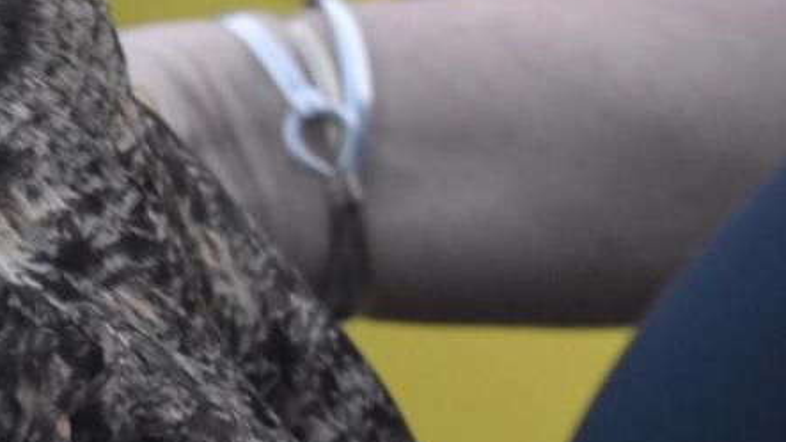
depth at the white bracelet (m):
0.619
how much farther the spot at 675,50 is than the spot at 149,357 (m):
0.153
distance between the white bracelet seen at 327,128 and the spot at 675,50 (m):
0.072
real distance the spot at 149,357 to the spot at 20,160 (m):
0.037
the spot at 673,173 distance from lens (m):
0.622
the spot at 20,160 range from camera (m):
0.482
